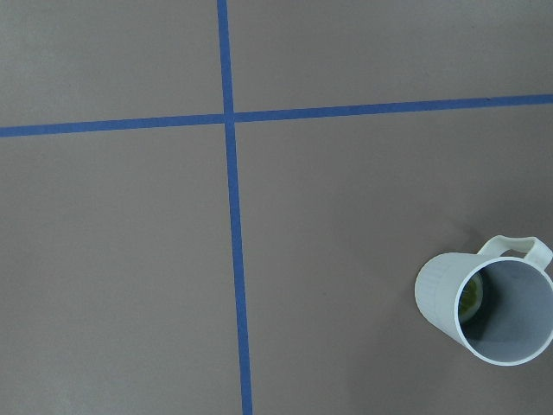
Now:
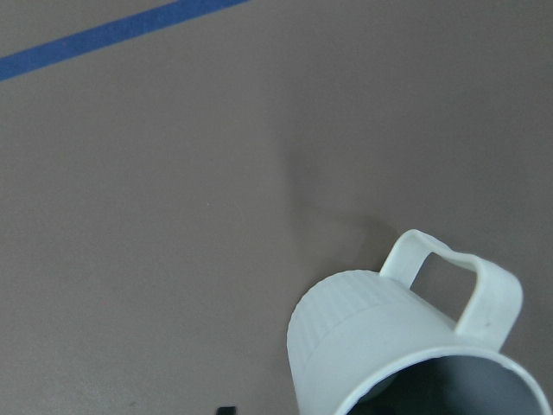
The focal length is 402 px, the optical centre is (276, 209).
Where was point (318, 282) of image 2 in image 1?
[438, 255]
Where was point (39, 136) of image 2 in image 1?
[324, 145]
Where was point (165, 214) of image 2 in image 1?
[370, 198]
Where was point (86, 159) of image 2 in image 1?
[342, 161]
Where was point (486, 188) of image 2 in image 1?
[539, 231]
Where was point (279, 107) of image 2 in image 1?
[440, 161]
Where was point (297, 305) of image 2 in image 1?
[425, 264]
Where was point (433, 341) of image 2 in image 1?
[514, 259]
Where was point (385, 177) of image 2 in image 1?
[486, 210]
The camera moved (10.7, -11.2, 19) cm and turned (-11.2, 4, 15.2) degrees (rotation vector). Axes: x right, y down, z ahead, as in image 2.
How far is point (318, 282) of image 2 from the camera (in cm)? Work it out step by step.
Match in image 1: (438, 255)
Lens distortion: small
With the camera's turn undone = (438, 255) rotated by (11.2, -4, -15.2) degrees = (403, 137)
Shift in y = 137 - 282 = -145 px
Pixels from centre = 137 - 209 = -72 px
Depth = (focal length * move down - pixels from centre * move ahead) / shift = (402 * (-11.2) - (-72) * 19) / (-145) = (-4502.4 - (-1368)) / (-145) = -3134.4 / (-145) = 21.6 cm
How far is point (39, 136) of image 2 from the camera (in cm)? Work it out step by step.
Match in image 1: (324, 145)
Lens distortion: small
With the camera's turn undone = (324, 145) rotated by (11.2, -4, -15.2) degrees = (268, 55)
Shift in x = 268 - 39 = 229 px
Pixels from centre = 268 - 276 = -8 px
Depth = (focal length * move right - pixels from centre * move ahead) / shift = (402 * 10.7 - (-8) * 19) / 229 = (4301.4 - (-152)) / 229 = 4453.4 / 229 = 19.4 cm
